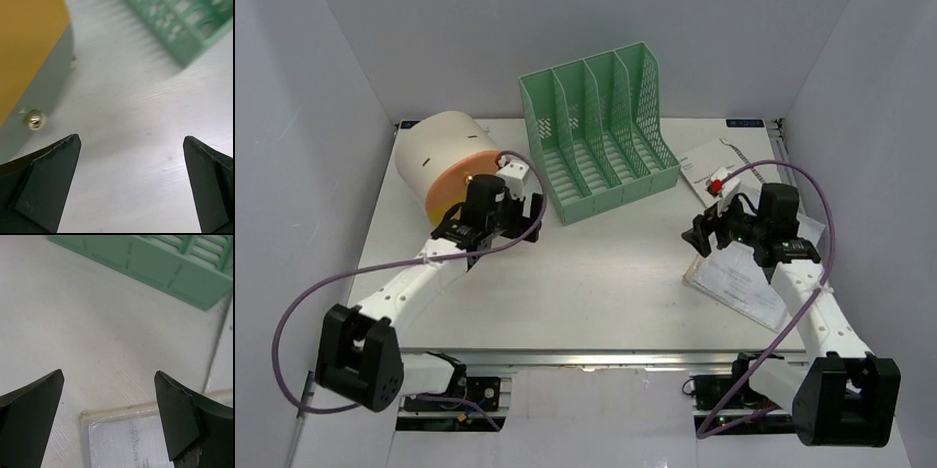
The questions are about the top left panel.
Measured from the fingertips, the brass stud at 34,118 is 13 centimeters away.
